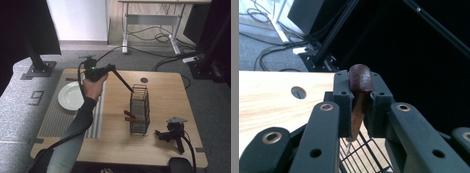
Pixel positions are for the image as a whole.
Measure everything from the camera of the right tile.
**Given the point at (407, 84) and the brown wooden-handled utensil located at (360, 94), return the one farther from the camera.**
the point at (407, 84)

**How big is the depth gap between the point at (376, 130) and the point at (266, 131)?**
3.1 centimeters

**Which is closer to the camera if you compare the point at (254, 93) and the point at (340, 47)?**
the point at (254, 93)

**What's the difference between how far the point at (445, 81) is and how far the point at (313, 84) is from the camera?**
59.4 centimeters

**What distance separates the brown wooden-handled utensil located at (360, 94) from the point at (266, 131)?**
5.0 centimeters

